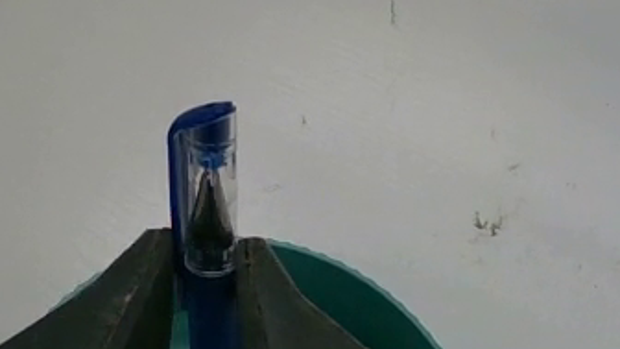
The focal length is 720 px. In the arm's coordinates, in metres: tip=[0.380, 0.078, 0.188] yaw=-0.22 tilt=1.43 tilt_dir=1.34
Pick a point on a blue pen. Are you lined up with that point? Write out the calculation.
Blue pen: pixel (205, 176)
Spot straight below the gripper: (201, 248)
Error right in the picture ≈ 0.000 m
Error up in the picture ≈ 0.006 m
Picture right, in the arm's axes = (cos(yaw), sin(yaw)) = (cos(-0.22), sin(-0.22)) = (0.976, -0.218)
Picture up, in the arm's axes = (-sin(yaw), cos(yaw)) = (0.218, 0.976)
Move = error right × picture right + error up × picture up = 0.000 × (0.976, -0.218) + 0.006 × (0.218, 0.976) = (0.001, 0.006) m
Target = tip + move = (0.380, 0.078) + (0.001, 0.006) = (0.381, 0.084) m
Distance to move = √(0.001² + 0.006²) = 0.006 m
Lined up (within 0.02 m)? 0.006 < 0.02, so yes
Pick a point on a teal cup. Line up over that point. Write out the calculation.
Teal cup: pixel (381, 307)
Spot straight below the gripper: (201, 248)
Error right in the picture ≈ 0.060 m
Error up in the picture ≈ 0.017 m (measured parallel to the ground, though from here the point appears below the landing spot)
Picture right, in the arm's axes = (cos(yaw), sin(yaw)) = (cos(-0.22), sin(-0.22)) = (0.976, -0.218)
Picture up, in the arm's axes = (-sin(yaw), cos(yaw)) = (0.218, 0.976)
Move = error right × picture right + error up × picture up = 0.060 × (0.976, -0.218) + 0.017 × (0.218, 0.976) = (0.062, 0.004) m
Target = tip + move = (0.380, 0.078) + (0.062, 0.004) = (0.442, 0.082) m
Distance to move = √(0.062² + 0.004²) = 0.062 m
Lined up already (within 0.02 m)? 0.062 ≥ 0.02, so no
